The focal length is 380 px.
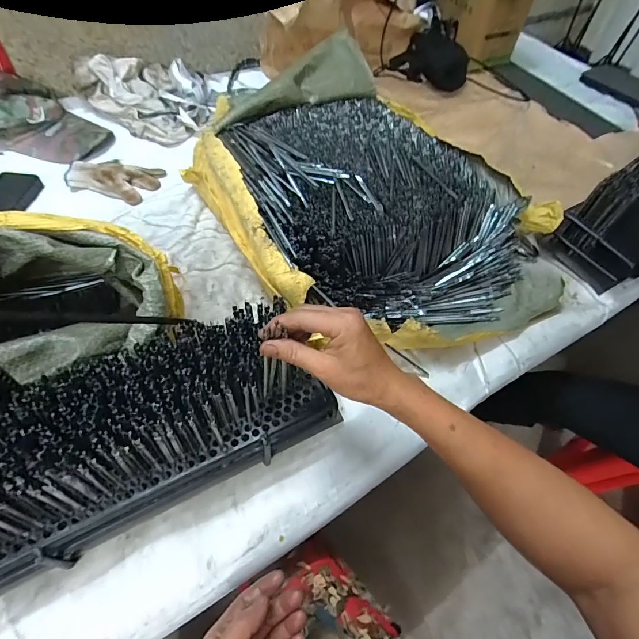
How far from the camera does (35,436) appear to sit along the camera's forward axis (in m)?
0.317

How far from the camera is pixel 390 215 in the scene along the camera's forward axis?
57.1cm

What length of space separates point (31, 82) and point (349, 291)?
2.944 ft

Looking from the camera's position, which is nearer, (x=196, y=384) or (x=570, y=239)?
(x=196, y=384)

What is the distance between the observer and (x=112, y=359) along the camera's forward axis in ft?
1.208

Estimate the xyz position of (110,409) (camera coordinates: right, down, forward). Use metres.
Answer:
(-0.186, 0.079, 0.334)

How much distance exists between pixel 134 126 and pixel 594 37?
211.8 centimetres

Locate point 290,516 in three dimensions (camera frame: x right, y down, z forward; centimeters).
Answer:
(-3.3, 22.4, 42.8)

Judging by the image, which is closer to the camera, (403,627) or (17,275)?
(17,275)

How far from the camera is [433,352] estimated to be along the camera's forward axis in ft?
1.807

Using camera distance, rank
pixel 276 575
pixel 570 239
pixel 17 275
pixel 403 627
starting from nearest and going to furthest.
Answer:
pixel 276 575
pixel 17 275
pixel 570 239
pixel 403 627

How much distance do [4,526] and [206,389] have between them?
0.192 metres

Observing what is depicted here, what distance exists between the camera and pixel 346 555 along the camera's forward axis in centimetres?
87.7

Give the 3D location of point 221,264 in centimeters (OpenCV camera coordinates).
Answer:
(-16.9, -9.5, 65.3)

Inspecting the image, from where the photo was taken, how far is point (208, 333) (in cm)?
39.2

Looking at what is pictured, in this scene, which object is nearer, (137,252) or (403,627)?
(137,252)

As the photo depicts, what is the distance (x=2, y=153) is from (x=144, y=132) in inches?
11.52

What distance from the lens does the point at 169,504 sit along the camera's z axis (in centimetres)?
39.9

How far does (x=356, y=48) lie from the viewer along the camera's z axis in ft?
2.544

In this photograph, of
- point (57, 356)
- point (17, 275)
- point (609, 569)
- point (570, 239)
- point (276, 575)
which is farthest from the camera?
point (570, 239)

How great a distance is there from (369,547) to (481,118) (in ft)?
3.591

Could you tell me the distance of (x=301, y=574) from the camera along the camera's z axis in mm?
454

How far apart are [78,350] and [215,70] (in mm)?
1000
